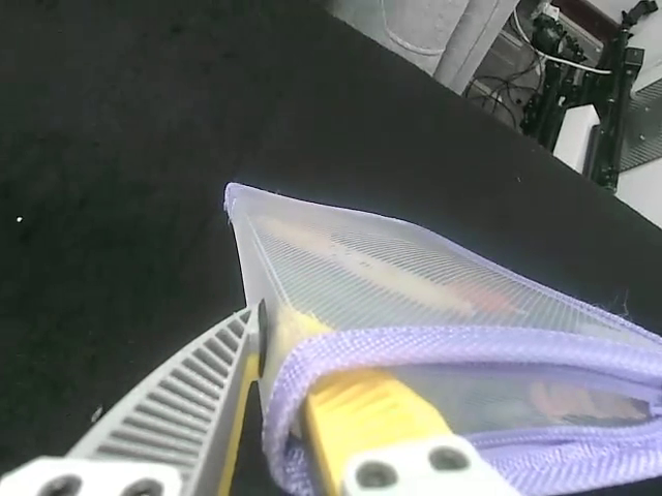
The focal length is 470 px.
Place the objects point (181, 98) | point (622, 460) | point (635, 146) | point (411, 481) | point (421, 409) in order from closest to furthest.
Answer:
point (411, 481), point (421, 409), point (622, 460), point (181, 98), point (635, 146)

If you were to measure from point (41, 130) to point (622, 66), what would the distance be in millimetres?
2209

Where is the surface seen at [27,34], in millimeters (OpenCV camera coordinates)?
(-191, -136, 306)

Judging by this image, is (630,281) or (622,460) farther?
(630,281)

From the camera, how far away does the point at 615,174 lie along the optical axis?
1494 mm

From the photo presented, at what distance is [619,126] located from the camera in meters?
1.643

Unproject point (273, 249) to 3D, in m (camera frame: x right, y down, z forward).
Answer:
(-0.021, 0.003, 0.207)

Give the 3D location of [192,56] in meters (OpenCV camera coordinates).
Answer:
(-0.090, -0.132, 0.335)

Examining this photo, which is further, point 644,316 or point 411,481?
point 644,316

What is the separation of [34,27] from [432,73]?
1.542 feet

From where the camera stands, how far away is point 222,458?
9.5 centimetres

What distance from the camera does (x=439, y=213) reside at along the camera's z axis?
1.164 feet

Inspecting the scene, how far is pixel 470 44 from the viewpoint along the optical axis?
2.000 feet

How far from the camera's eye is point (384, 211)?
34.3cm

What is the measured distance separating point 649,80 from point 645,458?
2.081 m

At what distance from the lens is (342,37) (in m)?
0.377

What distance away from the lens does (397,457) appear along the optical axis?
0.245ft

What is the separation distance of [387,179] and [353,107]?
6.2 cm

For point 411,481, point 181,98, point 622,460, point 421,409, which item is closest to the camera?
point 411,481

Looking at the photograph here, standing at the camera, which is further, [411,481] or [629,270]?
[629,270]

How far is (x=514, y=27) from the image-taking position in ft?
6.474

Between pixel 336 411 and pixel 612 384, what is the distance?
8.8 centimetres
